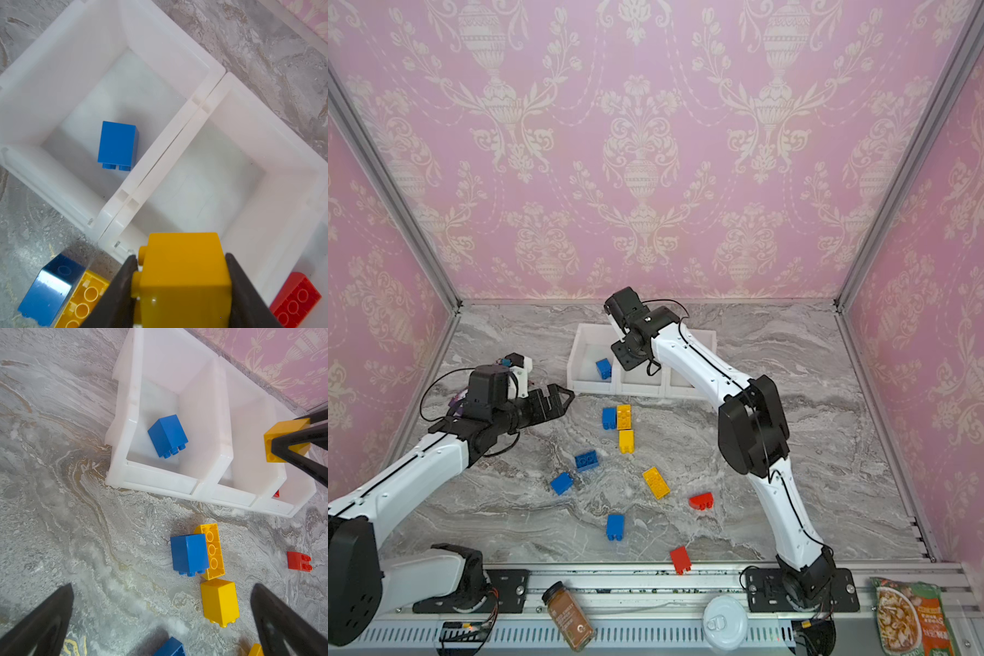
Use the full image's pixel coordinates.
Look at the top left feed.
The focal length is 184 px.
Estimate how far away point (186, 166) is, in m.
0.217
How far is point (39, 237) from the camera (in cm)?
19.7
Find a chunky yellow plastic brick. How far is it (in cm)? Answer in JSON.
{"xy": [183, 281], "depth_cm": 7.5}
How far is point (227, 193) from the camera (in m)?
0.222
